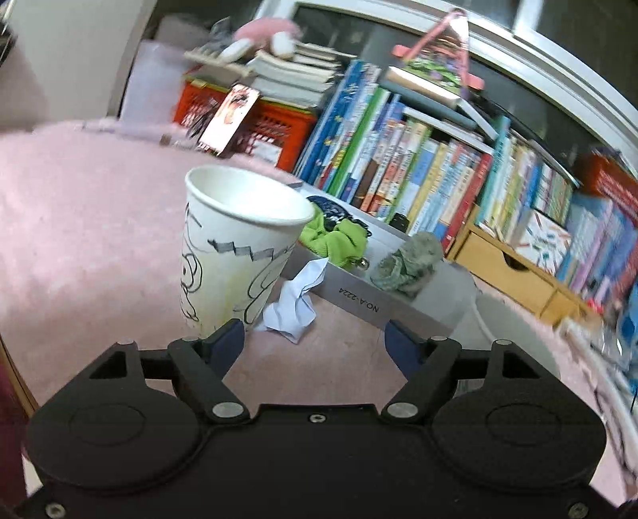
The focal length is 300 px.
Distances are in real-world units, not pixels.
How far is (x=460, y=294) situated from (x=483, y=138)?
423mm

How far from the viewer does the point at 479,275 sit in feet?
1.699

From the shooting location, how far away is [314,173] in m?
0.601

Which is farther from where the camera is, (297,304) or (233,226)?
(297,304)

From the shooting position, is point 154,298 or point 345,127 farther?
point 345,127

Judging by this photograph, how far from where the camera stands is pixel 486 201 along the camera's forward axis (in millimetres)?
535

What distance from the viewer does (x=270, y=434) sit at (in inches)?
2.07

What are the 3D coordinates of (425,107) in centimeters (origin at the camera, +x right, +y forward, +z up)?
(21.5, 51.5, 28.6)

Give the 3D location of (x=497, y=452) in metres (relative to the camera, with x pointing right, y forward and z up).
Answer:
(0.034, 0.039, -0.038)

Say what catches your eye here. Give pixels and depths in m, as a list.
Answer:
- grey-green cloth (411,266): 0.289 m
- green cloth (335,242): 0.263 m
- crumpled white tissue (293,300): 0.185 m
- grey tray (403,304): 0.231 m

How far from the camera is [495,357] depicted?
0.250ft

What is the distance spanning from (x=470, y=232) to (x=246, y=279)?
49.7 cm

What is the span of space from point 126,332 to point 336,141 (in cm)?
52.6

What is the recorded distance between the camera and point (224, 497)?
0.035 metres

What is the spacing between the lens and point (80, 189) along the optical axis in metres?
0.236

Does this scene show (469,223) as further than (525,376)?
Yes

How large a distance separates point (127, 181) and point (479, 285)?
1.891 feet

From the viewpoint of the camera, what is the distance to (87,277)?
15.7 cm
